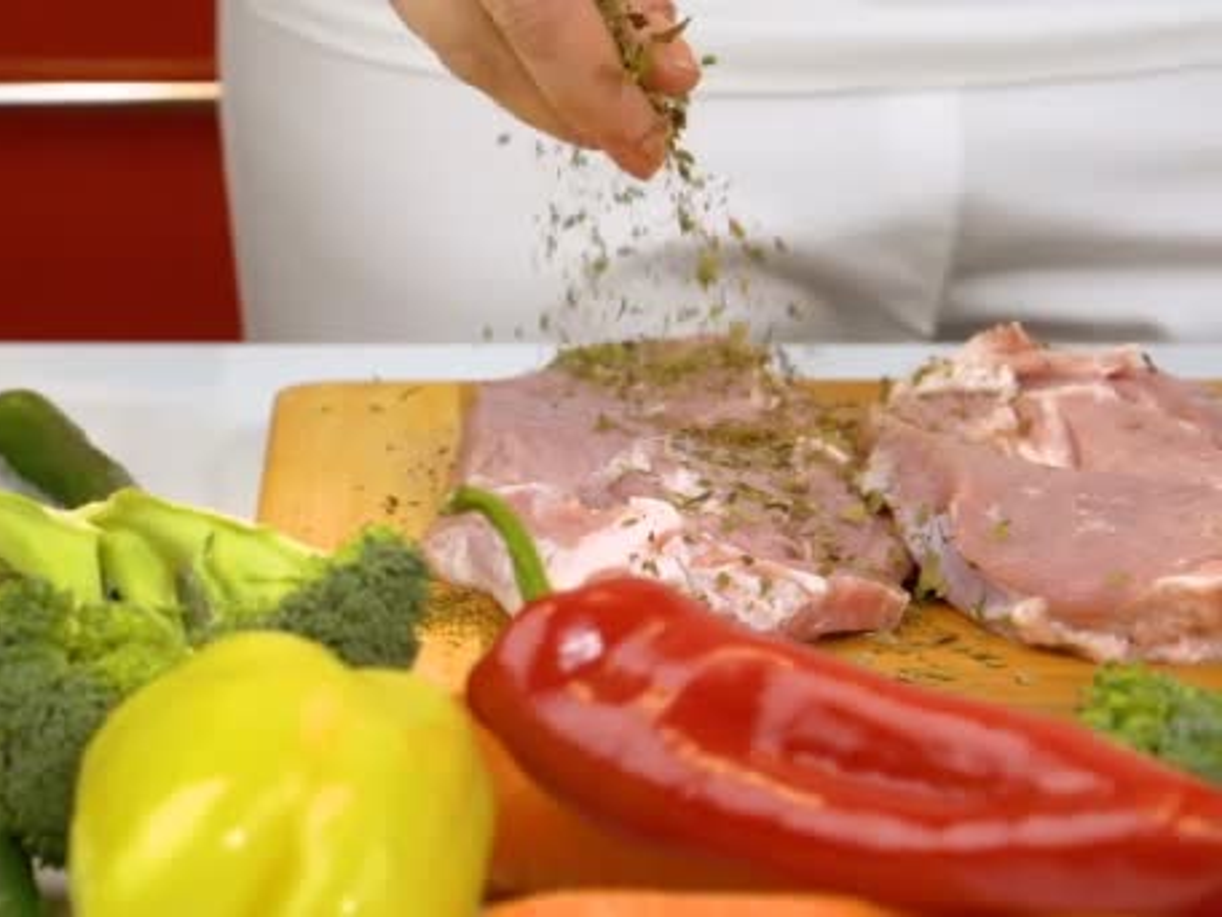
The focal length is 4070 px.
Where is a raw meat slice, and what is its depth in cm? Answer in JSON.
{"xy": [682, 489], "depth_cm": 132.2}
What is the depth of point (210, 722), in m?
0.92
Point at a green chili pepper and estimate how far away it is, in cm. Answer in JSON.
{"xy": [38, 443], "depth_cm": 134.1}
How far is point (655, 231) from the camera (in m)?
1.59
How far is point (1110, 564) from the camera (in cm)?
125.3
